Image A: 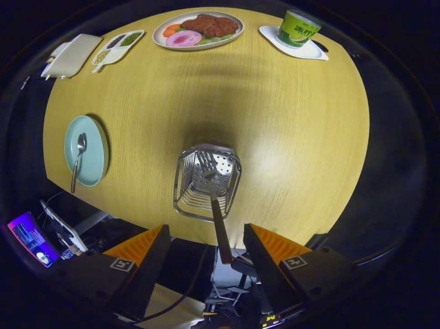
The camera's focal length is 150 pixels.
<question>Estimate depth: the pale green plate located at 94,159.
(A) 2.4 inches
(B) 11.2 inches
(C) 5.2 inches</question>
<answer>B</answer>
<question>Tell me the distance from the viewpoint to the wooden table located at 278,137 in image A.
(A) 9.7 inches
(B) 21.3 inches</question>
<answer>A</answer>
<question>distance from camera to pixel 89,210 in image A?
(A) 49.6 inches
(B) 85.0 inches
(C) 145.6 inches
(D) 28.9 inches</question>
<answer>D</answer>
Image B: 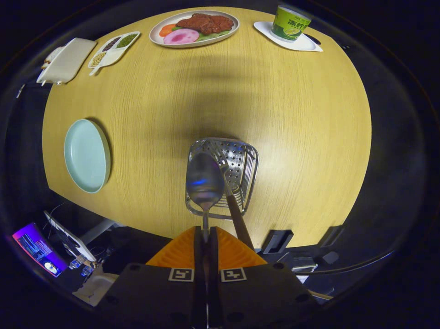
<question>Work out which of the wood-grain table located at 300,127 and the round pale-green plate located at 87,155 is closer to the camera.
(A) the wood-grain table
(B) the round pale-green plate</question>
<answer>A</answer>
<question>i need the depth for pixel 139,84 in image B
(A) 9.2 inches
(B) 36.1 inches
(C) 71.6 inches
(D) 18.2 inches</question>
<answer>A</answer>
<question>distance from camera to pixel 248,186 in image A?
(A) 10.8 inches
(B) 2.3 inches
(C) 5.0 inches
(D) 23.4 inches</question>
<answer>A</answer>
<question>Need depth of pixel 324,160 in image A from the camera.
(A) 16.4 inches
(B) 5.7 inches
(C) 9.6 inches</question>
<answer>C</answer>
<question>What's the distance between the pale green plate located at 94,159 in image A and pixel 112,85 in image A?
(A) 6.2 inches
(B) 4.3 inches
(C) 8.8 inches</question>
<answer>C</answer>
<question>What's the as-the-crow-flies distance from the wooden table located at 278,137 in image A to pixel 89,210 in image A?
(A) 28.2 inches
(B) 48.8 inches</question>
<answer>B</answer>
